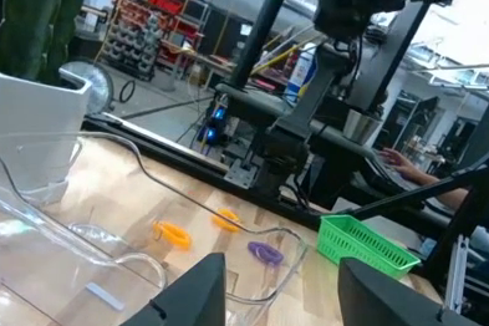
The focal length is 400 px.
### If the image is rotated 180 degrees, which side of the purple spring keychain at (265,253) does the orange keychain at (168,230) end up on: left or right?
right

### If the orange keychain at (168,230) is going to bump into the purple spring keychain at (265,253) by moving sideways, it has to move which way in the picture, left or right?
right

